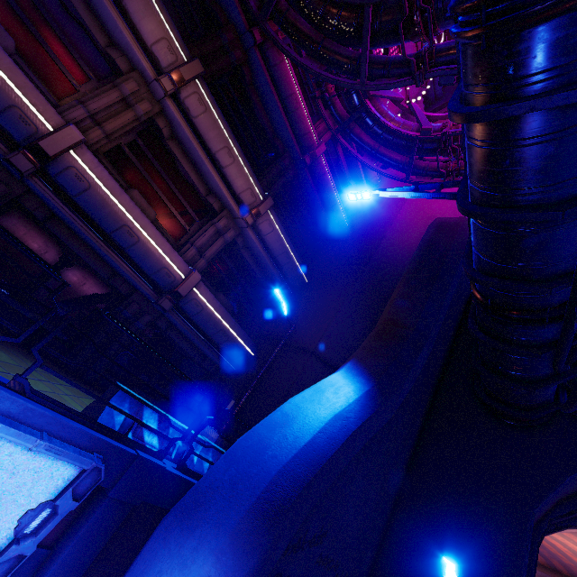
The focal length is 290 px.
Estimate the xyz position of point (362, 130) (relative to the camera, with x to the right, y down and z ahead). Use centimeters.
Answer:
(371, -789, 1438)

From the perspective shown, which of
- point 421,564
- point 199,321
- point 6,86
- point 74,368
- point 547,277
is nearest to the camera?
point 547,277

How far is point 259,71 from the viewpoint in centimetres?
1184

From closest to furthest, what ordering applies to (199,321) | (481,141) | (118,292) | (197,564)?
1. (197,564)
2. (481,141)
3. (118,292)
4. (199,321)

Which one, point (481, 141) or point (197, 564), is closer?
point (197, 564)

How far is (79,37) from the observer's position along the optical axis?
8.17 m

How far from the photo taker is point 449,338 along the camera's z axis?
10.7 m

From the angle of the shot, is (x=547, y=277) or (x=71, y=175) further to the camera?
(x=71, y=175)

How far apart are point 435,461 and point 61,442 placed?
9.59 metres

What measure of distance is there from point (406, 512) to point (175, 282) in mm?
9903

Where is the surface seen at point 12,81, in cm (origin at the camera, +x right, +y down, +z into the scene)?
(-619, -463, 646)

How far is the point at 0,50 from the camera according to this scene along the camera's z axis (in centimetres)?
636

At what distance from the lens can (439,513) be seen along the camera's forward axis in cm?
793

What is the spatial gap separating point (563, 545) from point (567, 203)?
2755 centimetres

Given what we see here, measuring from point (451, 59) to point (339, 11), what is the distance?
3.86 meters

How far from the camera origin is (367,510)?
6.97m

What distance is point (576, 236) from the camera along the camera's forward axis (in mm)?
4406

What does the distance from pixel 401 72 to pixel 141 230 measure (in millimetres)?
9716

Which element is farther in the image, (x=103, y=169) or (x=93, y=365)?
(x=93, y=365)

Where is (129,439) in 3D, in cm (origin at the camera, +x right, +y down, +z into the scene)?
(-244, 231, 442)

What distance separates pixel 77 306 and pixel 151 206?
3906 mm

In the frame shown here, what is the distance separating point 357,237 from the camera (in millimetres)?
15875

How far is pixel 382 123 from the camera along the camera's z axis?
1290 centimetres
